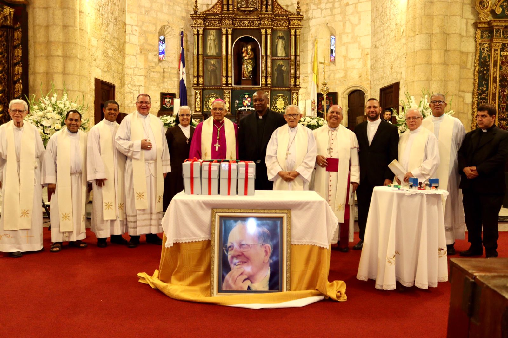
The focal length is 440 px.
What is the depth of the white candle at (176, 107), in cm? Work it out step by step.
Endpoints: (176, 98), (175, 114)
Physical size: about 38.5 cm
Apparent size = sqrt((176 - 175)^2 + (114 - 98)^2) = 16 px
Depth = focal length * physical size / apparent size = 440 * 38.5 / 16 = 1058.8 cm
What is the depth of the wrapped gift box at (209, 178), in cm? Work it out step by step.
Endpoints: (210, 161), (209, 194)
Physical size: about 31.0 cm
Apparent size = sqrt((210 - 209)^2 + (194 - 161)^2) = 33 px
Depth = focal length * physical size / apparent size = 440 * 31.0 / 33 = 413.3 cm
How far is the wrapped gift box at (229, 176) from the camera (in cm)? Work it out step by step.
Endpoints: (230, 160), (229, 195)
Physical size: about 31.8 cm
Apparent size = sqrt((230 - 229)^2 + (195 - 160)^2) = 35 px
Depth = focal length * physical size / apparent size = 440 * 31.8 / 35 = 399.8 cm
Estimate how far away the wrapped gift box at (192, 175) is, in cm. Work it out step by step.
Endpoints: (191, 159), (191, 194)
Physical size: about 32.4 cm
Apparent size = 194 - 159 = 35 px
Depth = focal length * physical size / apparent size = 440 * 32.4 / 35 = 407.3 cm
